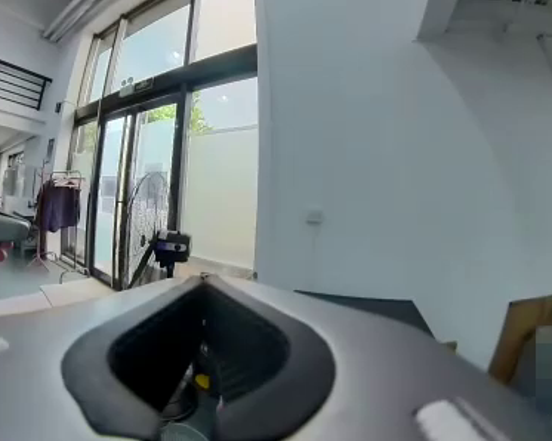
<question>Quick one: depth of point (145, 138)?</question>
<answer>217 cm</answer>
<question>Taking point (324, 107) as the closer one, how much farther is point (188, 64)?</question>
<answer>49 cm</answer>
<question>When you look at this photo, can you tell me which of the two, point (113, 61) or point (345, 178), is positioned farther away from the camera that took it?</question>
<answer>Point (113, 61)</answer>
<question>Straight-line distance, point (188, 64) to point (91, 169)?</question>
<answer>209 cm</answer>
